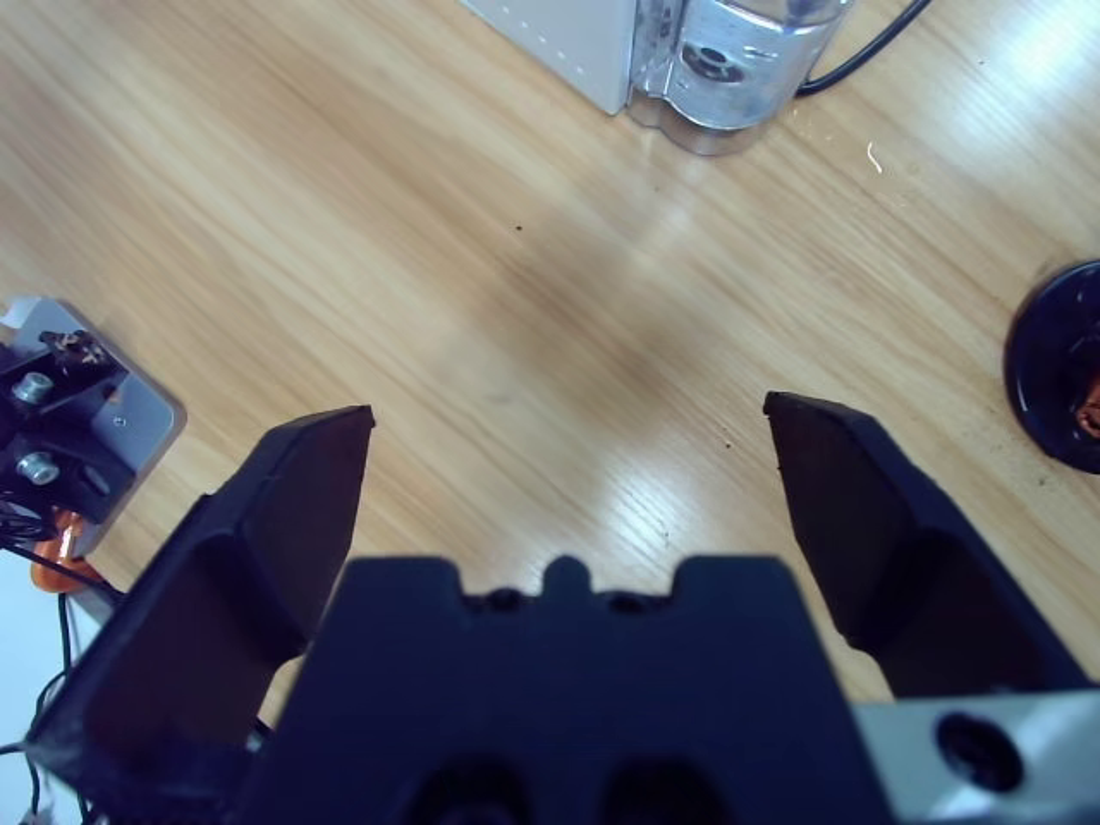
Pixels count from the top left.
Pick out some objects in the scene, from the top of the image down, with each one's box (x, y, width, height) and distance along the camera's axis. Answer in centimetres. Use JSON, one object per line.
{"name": "white metal plate", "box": [462, 0, 174, 113], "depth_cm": 22.8}
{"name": "silver metal cylinder", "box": [631, 0, 221, 155], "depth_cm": 21.6}
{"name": "black round bowl", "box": [1004, 261, 96, 213], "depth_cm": 25.2}
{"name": "silver metal cylinder", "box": [12, 371, 43, 35], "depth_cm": 25.0}
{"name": "silver metal cylinder", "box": [15, 452, 45, 34], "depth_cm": 25.1}

